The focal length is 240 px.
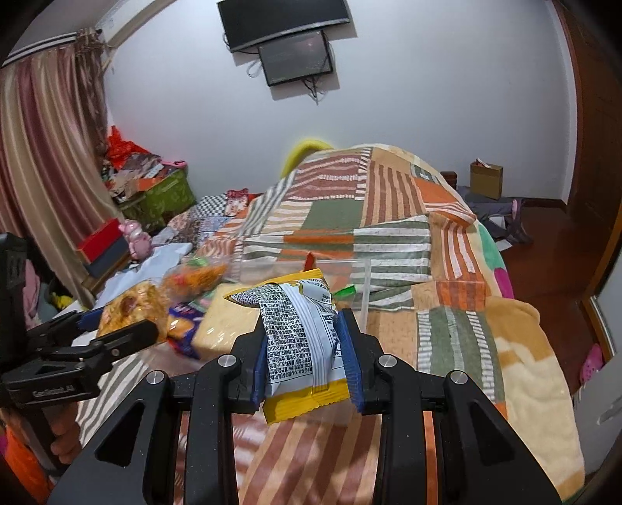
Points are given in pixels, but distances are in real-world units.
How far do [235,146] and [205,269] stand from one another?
1.491m

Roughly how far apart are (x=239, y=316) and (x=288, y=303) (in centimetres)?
10.4

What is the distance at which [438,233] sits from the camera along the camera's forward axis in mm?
342

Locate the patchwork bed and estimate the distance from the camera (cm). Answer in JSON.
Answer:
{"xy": [447, 330], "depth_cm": 21.7}

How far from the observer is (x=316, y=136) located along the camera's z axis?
136.4 cm

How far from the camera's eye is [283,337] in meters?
0.097

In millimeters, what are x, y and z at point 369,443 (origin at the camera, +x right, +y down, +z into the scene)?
(55, 154, 151)

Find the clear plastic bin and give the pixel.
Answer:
(360, 278)

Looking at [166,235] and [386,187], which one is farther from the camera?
[166,235]

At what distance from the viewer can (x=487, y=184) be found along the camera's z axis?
99.8cm

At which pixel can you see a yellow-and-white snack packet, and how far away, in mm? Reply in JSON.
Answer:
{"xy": [299, 330], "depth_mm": 102}

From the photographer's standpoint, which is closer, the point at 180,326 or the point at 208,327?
the point at 208,327

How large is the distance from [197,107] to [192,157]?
40.2cm

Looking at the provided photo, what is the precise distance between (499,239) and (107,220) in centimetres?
262.4

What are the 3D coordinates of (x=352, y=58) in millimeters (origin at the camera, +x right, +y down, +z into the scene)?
(273, -1134, 992)

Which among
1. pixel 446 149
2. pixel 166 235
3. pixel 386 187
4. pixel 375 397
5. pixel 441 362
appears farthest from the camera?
pixel 446 149

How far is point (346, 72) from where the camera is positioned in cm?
105.6

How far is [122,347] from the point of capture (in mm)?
109

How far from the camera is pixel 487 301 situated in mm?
243

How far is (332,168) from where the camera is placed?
1.846 ft
